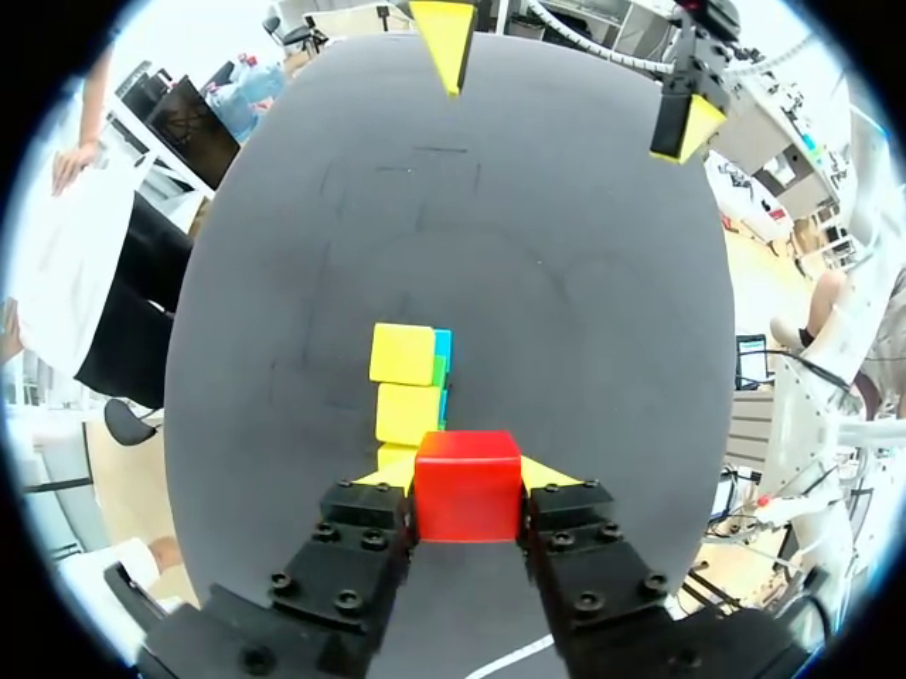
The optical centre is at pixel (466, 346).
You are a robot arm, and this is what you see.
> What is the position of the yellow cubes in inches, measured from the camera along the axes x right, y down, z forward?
(-1.2, 1.3, 5.8)
